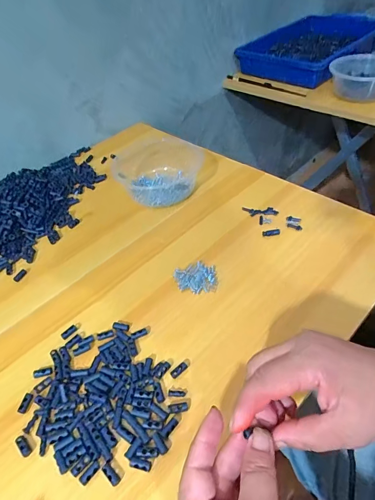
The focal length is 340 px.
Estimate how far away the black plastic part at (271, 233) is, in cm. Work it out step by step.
Endpoints: (262, 234), (280, 231)
Real size ≈ 2.5 cm
Size in pixels = √((280 - 262)² + (234 - 231)²) = 18 px
Distance from the camera = focal length · real size / size in pixels = 340 · 2.5 / 18 = 47.2 cm
